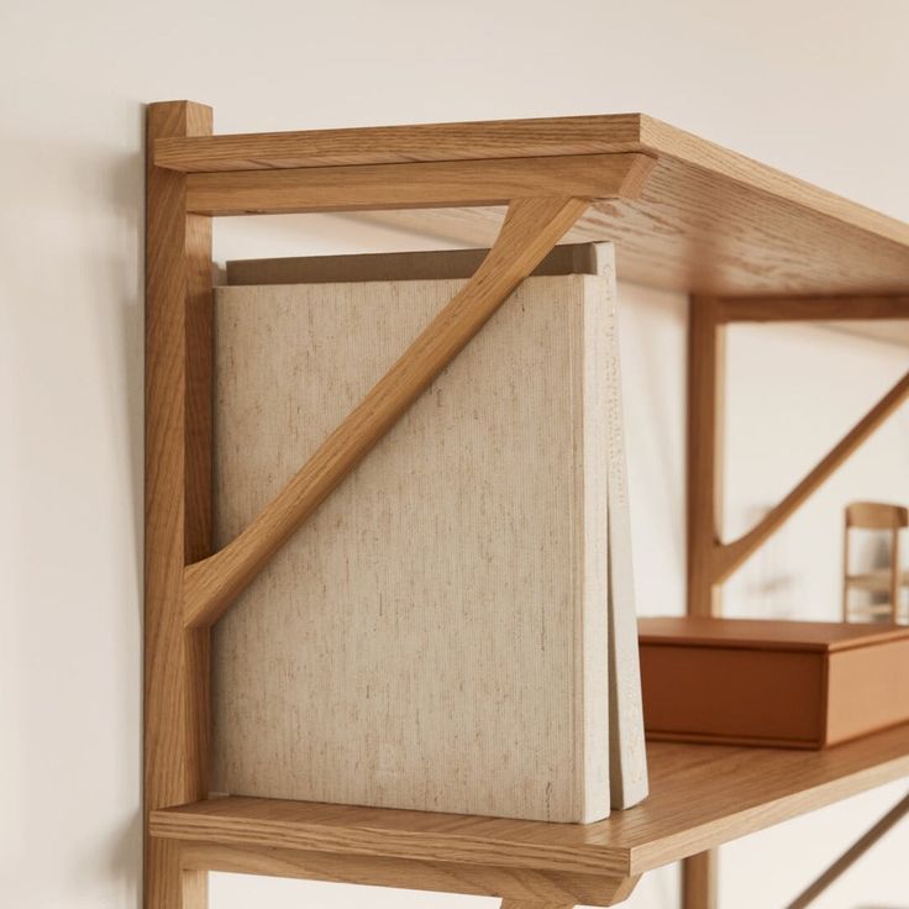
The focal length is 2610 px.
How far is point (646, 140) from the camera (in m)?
1.402
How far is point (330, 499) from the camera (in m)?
1.511
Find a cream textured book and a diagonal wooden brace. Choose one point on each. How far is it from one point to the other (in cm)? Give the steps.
Cream textured book: pixel (419, 548), depth ≈ 148.8 cm
Diagonal wooden brace: pixel (379, 404), depth ≈ 146.2 cm
Offset across the image ≈ 8.5 cm
Depth offset = 148.8 - 146.2 = 2.6 cm
Straight-line distance = sqrt(offset across the image^2 + depth offset^2) = sqrt(8.5^2 + 2.6^2) = 8.9 cm
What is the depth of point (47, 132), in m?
1.467
